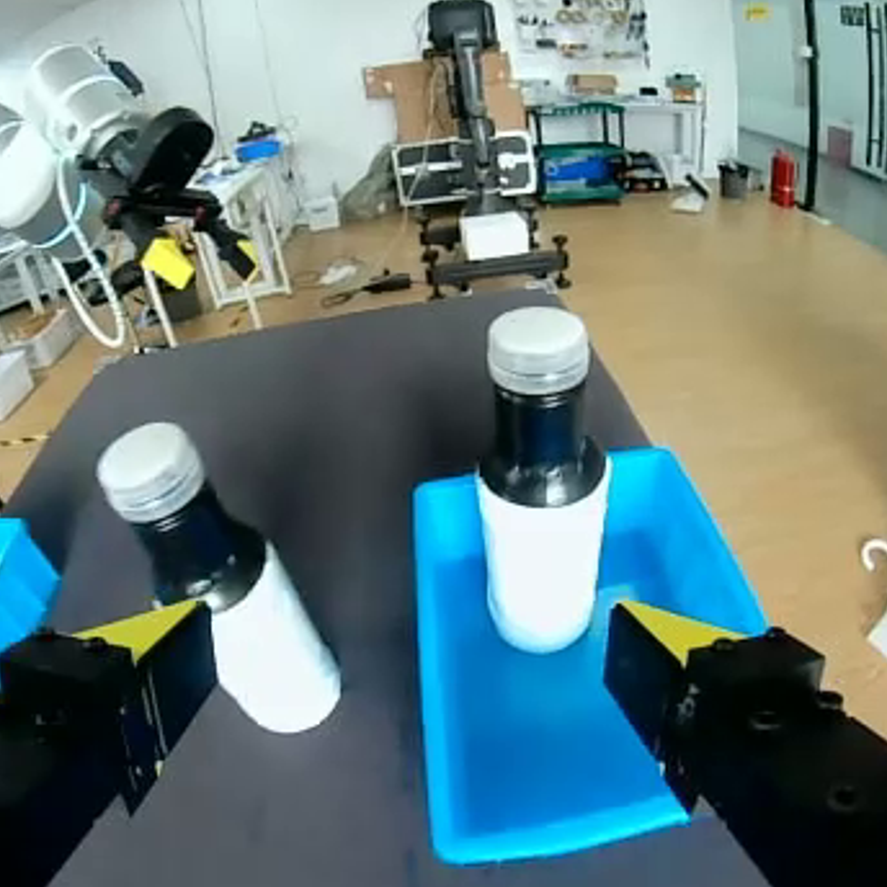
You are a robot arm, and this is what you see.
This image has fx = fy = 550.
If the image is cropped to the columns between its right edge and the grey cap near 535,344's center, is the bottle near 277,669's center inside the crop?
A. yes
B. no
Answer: B. no
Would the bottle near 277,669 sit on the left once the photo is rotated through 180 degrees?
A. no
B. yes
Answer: A. no
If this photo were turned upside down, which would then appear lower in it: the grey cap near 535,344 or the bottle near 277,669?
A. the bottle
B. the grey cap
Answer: B. the grey cap
